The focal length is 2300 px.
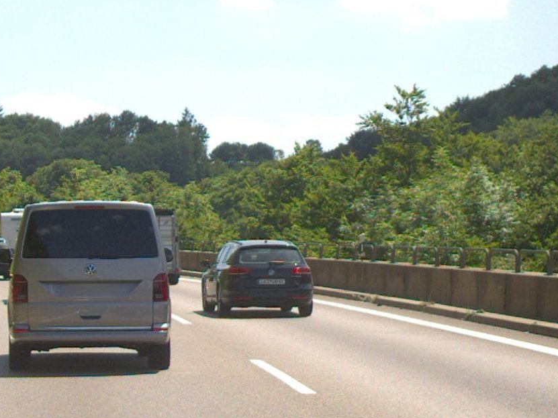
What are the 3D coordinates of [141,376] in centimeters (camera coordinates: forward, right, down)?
(2526, -151, 183)

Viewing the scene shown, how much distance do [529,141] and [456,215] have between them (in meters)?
3.68

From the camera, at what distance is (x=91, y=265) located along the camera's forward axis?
25.1 m

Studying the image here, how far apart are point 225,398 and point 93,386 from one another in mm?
2061

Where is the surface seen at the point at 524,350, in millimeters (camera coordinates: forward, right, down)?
(30533, 3230, 1854)

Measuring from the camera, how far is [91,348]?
25520 millimetres

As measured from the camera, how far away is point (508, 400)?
70.9 feet

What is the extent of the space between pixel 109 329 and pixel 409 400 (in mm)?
4626

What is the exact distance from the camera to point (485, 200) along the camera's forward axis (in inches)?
2921

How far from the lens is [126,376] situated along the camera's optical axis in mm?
25362

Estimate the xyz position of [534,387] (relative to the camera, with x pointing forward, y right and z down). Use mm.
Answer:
(23526, 2593, 1802)

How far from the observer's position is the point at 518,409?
20551 mm

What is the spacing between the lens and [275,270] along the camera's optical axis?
42608 mm

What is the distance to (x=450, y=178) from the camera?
78783 mm

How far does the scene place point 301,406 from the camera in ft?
68.4
